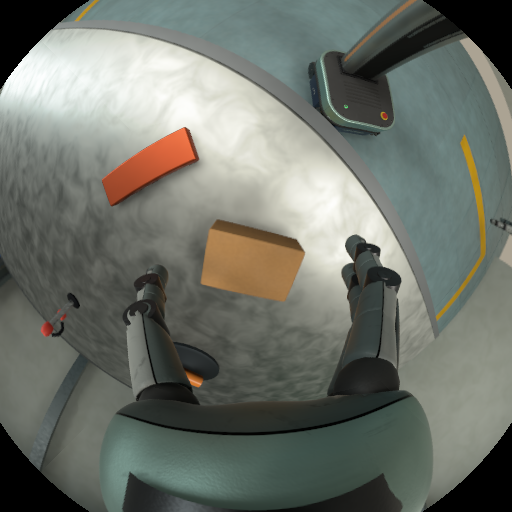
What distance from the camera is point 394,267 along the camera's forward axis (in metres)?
0.29

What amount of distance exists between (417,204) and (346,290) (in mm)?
1393

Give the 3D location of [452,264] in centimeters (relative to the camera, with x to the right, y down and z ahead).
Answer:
(230.6, 10.0, 126.8)

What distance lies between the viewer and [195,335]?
351 millimetres

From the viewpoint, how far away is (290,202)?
242 mm

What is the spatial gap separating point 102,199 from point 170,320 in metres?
0.27

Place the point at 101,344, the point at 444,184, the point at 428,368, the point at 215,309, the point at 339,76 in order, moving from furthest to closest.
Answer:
the point at 428,368
the point at 444,184
the point at 339,76
the point at 101,344
the point at 215,309

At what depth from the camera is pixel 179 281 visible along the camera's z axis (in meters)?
0.29

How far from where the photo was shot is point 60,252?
26.3 centimetres

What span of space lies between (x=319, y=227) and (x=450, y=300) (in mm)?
3061

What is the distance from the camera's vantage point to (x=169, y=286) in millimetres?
297

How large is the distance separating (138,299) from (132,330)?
3.2 centimetres

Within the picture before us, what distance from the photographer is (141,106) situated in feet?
0.56

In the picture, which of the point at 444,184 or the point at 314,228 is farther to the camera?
the point at 444,184

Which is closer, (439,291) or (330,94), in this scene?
(330,94)

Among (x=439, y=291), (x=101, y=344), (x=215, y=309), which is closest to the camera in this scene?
(x=215, y=309)

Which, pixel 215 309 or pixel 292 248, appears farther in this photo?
pixel 215 309

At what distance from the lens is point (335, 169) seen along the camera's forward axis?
0.725ft

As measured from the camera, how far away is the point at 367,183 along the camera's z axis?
22.7 centimetres

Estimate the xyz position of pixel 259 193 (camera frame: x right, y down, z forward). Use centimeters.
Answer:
(0.5, -8.4, 23.6)

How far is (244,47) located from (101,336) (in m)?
1.57

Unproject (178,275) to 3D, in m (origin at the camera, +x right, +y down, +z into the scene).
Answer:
(-0.129, 0.033, 0.288)

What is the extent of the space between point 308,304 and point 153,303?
0.29 m
